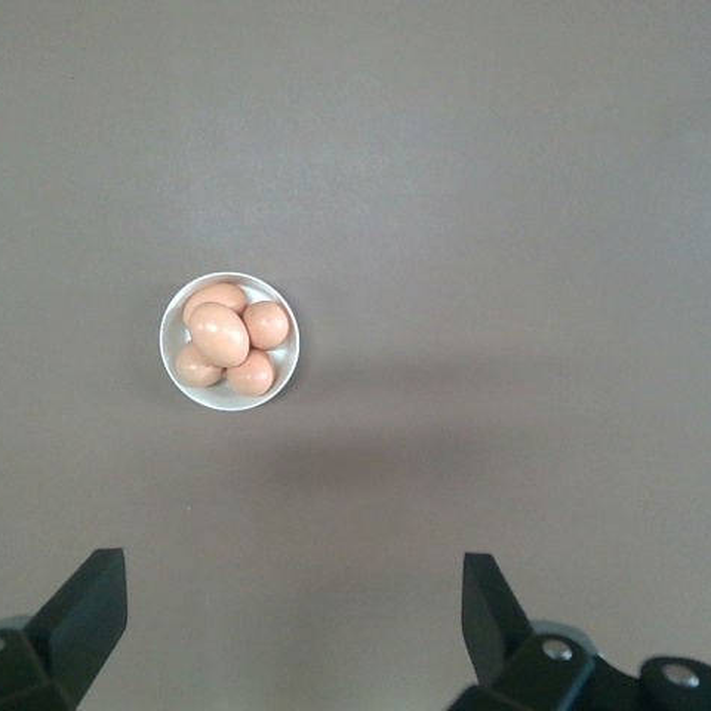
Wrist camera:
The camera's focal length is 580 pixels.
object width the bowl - 121 mm
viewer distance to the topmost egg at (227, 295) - 496 mm
